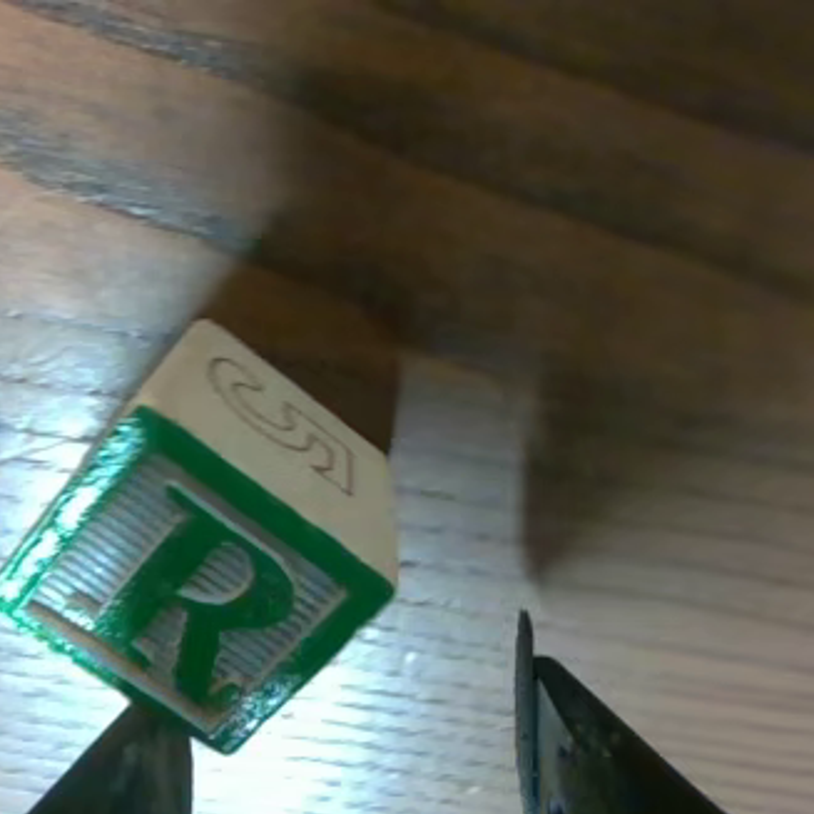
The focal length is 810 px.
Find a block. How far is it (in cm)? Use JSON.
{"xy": [200, 571], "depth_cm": 7.4}
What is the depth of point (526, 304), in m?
0.10
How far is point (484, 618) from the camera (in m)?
0.11
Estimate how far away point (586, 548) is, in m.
0.11
